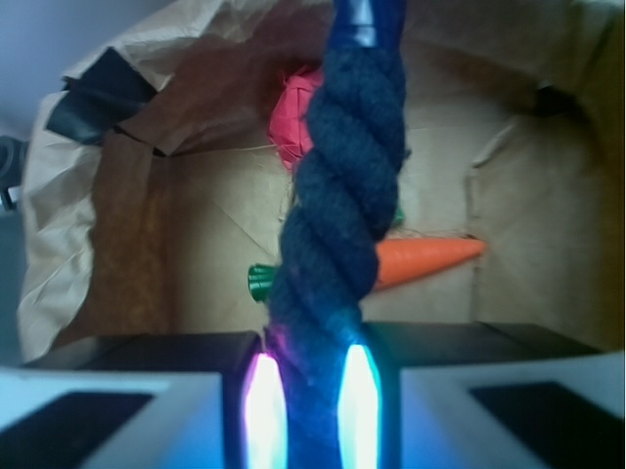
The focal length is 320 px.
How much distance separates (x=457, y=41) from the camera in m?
0.143

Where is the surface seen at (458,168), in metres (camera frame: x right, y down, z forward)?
(0.091, -0.040, 0.180)

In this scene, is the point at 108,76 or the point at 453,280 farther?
the point at 453,280

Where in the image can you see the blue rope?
(341, 195)

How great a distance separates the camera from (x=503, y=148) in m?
0.174

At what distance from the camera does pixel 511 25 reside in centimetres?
11.9

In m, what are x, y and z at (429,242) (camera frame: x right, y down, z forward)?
(0.073, 0.002, 0.177)

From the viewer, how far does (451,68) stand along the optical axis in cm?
17.3

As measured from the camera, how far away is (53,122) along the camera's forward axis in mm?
107

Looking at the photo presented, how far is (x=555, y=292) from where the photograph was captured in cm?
16.7

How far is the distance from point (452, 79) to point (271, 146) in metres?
0.112

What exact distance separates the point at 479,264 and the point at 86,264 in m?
0.189

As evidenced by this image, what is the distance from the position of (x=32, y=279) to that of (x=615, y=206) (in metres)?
0.278

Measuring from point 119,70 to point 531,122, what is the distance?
0.669 ft

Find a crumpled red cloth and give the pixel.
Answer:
[293,118]

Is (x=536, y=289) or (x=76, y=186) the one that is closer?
(x=76, y=186)

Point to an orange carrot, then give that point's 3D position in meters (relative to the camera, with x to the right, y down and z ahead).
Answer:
(425, 259), at (0.070, 0.011, 0.174)

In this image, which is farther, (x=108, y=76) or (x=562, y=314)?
(x=562, y=314)

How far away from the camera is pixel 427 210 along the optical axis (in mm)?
183

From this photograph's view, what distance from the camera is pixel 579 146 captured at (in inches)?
6.36
